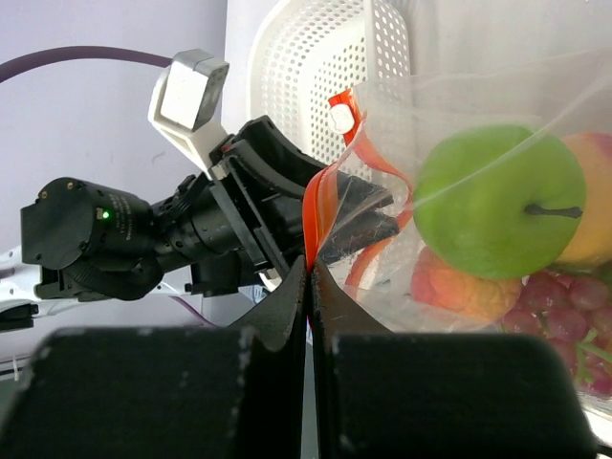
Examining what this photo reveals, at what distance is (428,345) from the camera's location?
0.122ft

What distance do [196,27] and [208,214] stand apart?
0.745 m

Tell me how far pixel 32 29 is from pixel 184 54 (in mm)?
651

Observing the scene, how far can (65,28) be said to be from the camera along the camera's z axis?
2.311 ft

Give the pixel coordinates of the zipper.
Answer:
(316, 206)

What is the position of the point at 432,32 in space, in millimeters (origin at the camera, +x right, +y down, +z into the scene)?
(140, -201, 383)

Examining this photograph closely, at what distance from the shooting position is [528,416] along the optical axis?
0.111ft

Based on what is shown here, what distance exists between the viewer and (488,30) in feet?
1.099

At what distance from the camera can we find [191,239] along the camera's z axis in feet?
0.897

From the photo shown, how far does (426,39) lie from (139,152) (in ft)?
2.091

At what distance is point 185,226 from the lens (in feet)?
0.892

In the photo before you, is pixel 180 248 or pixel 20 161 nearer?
pixel 180 248

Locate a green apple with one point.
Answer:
(497,201)

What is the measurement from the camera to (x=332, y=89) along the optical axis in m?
0.507

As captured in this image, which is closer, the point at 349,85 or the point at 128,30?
the point at 349,85

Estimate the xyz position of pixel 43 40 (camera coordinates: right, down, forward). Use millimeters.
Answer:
(-460, -337, 689)

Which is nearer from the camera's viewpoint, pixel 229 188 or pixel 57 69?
pixel 229 188

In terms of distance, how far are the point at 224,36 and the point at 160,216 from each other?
75.7 cm

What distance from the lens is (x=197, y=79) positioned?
0.732ft
